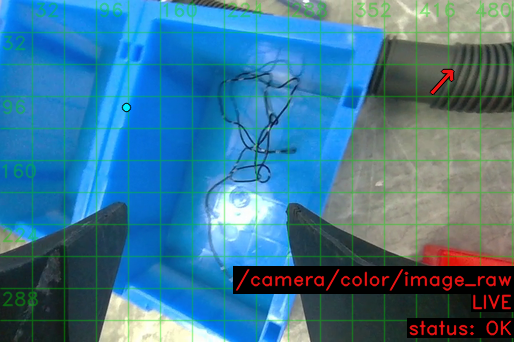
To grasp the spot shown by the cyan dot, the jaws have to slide left.
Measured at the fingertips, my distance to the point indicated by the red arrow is 0.190 m.
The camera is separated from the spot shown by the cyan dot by 0.214 m.
